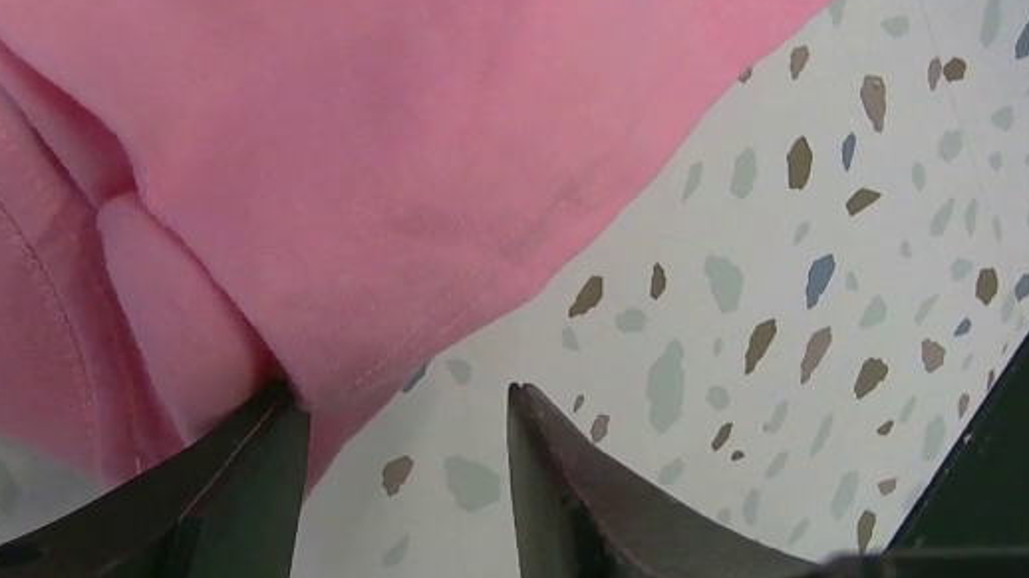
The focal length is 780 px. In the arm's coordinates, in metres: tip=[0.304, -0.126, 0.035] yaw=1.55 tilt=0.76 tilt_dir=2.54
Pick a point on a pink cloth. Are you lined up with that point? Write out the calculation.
Pink cloth: pixel (217, 88)
Spot straight below the gripper: (394, 387)
Error right in the image ≈ -0.030 m
Error up in the image ≈ 0.057 m
Image right, in the arm's axes = (cos(yaw), sin(yaw)) = (cos(1.55), sin(1.55)) = (0.021, 1.000)
Image up, in the arm's axes = (-sin(yaw), cos(yaw)) = (-1.000, 0.021)
Move = error right × image right + error up × image up = -0.030 × (0.021, 1.000) + 0.057 × (-1.000, 0.021) = (-0.058, -0.029) m
Goal = tip + move = (0.304, -0.126) + (-0.058, -0.029) = (0.246, -0.155) m
Distance to move = √((-0.058)² + (-0.029)²) = 0.065 m
Lined up (within 0.02 m)? 0.065 ≥ 0.02, so no
